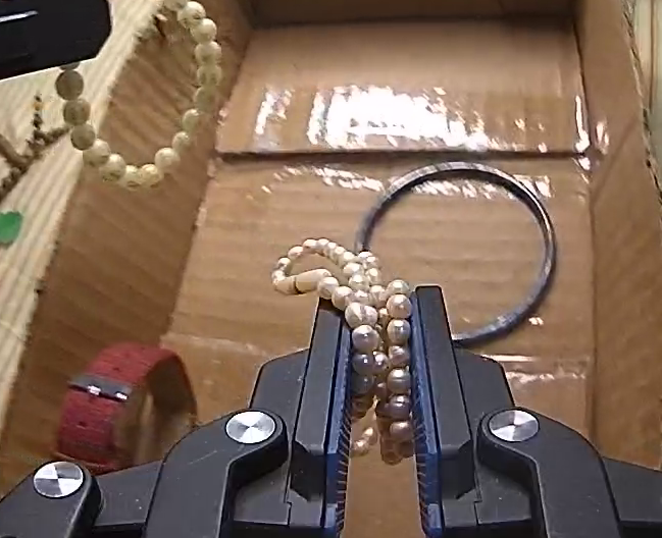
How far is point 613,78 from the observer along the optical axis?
18.8 cm

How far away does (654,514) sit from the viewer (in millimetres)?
68

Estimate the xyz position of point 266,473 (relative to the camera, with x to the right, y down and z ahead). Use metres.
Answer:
(-0.009, 0.027, 0.080)

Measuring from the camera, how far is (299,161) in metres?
0.252

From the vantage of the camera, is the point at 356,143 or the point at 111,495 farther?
the point at 356,143

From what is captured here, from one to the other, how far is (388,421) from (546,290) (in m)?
0.111

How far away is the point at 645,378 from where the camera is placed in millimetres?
145

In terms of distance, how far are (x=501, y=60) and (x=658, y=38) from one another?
76 millimetres

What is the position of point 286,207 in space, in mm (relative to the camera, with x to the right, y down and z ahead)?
(-18, -24, 245)

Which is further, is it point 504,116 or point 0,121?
point 0,121

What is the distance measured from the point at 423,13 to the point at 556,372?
6.73 inches

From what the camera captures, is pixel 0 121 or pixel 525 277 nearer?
pixel 525 277

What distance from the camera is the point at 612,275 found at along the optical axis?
0.182 m

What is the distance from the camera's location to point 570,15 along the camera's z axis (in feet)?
0.805

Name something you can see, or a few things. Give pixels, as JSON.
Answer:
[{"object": "small pearl bracelet", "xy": [354, 281]}, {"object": "black bangle", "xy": [454, 253]}]

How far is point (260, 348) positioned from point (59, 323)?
70 millimetres

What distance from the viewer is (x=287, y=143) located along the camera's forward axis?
0.837ft

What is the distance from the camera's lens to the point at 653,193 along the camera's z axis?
0.150 m
